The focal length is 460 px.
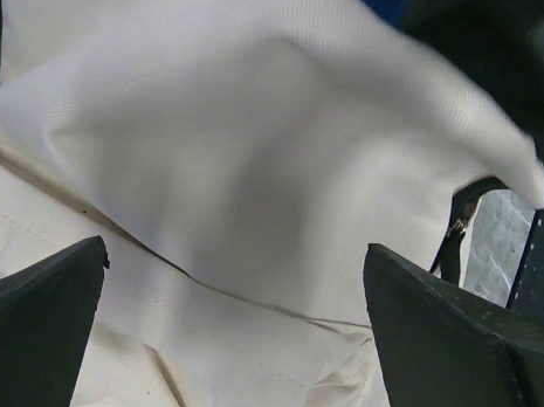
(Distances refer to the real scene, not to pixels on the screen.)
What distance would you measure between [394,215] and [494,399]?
14.0 centimetres

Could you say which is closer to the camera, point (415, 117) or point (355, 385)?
point (415, 117)

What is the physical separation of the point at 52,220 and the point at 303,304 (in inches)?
4.63

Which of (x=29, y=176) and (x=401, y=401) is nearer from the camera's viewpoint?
(x=401, y=401)

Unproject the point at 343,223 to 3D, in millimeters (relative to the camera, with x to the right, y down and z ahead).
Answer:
(31, 9, 202)

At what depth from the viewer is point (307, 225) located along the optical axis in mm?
201

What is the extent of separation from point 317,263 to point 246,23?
0.102 m

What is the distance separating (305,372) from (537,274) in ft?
0.867

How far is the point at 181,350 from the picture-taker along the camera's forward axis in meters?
0.197

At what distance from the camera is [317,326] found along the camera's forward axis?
20.0 cm

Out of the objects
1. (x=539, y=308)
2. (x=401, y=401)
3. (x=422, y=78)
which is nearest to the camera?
(x=401, y=401)

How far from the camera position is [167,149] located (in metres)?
0.194

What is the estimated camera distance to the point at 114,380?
0.688 feet

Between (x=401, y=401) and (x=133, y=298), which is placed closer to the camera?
(x=401, y=401)

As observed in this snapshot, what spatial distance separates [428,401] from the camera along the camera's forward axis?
0.314ft

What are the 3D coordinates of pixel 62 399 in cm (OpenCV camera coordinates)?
(-5.4, 5.0, 11.5)

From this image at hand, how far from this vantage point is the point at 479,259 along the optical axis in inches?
14.45

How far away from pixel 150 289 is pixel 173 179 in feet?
0.160

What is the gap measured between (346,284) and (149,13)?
141 millimetres

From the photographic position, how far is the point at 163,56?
17.9cm

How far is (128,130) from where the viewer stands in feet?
0.628

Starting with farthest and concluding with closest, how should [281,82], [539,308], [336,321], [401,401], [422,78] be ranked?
[539,308] → [336,321] → [281,82] → [422,78] → [401,401]

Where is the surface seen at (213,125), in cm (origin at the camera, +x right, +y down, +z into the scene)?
(-2.4, -3.2, 19.0)
